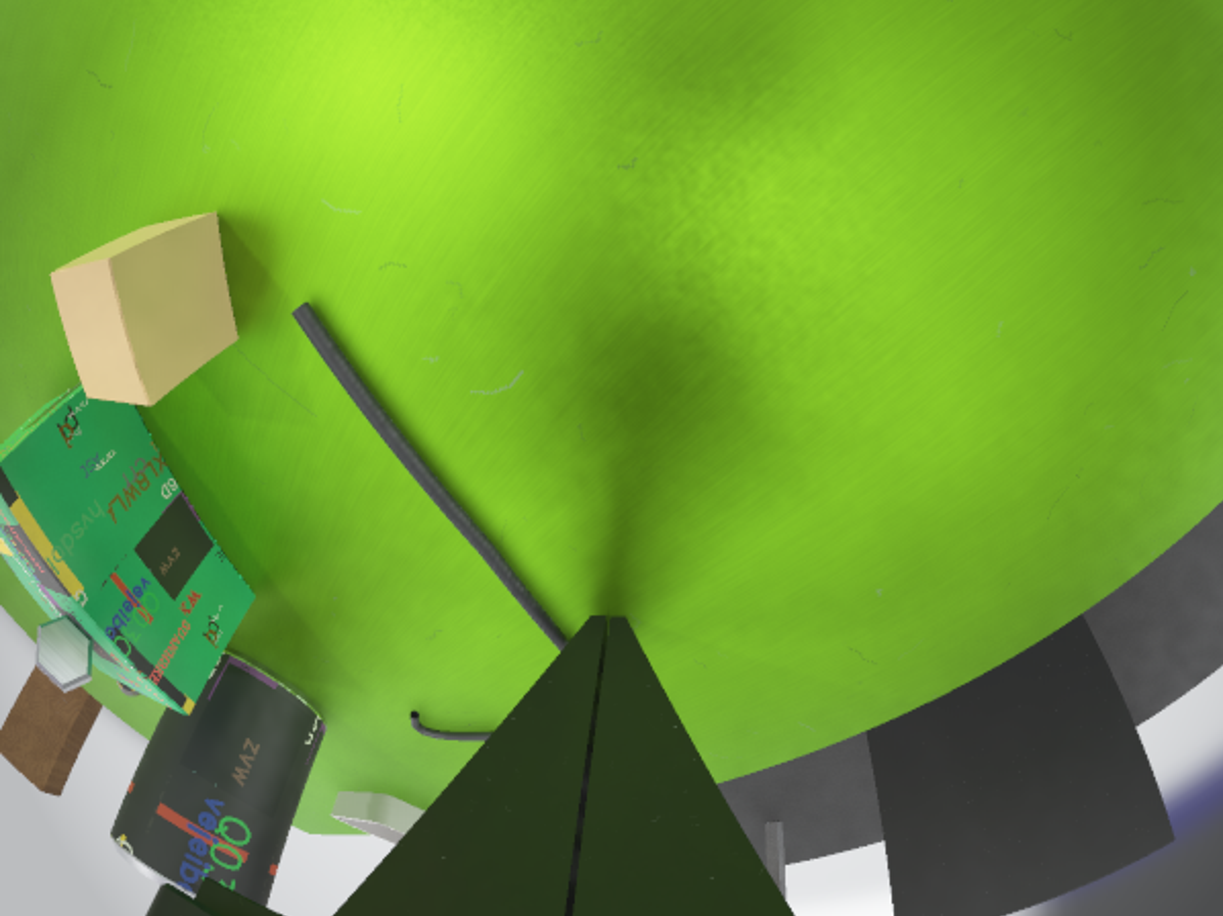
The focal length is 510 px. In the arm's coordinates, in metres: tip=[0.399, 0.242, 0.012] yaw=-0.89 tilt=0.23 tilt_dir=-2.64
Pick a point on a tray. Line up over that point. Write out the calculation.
Tray: pixel (377, 812)
Spot straight below the gripper: (610, 631)
Gap right in the picture ~ -0.174 m
Gap up in the picture ~ -0.236 m
Picture right, in the arm's axes = (cos(yaw), sin(yaw)) = (cos(-0.89), sin(-0.89)) = (0.629, -0.777)
Picture up, in the arm's axes = (-sin(yaw), cos(yaw)) = (0.777, 0.629)
Move = gap right * picture right + gap up * picture up = -0.174 * (0.629, -0.777) + (-0.236) * (0.777, 0.629) = (-0.293, -0.013) m
New position = tip + move = (0.399, 0.242) + (-0.293, -0.013) = (0.106, 0.229) m
Length of the move = sqrt((-0.293)**2 + (-0.013)**2) = 0.293 m
Lined up before the move (within 0.02 m)? 0.293 >= 0.02, so no
